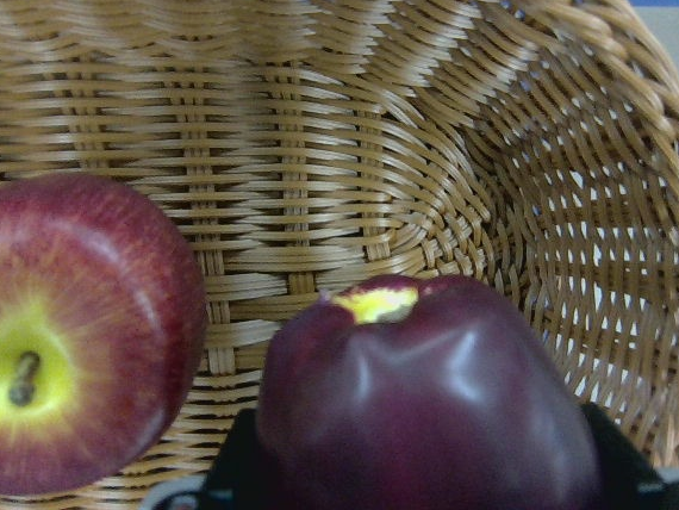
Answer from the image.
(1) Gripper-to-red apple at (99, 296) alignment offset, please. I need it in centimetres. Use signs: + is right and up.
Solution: (-7.2, +4.6)
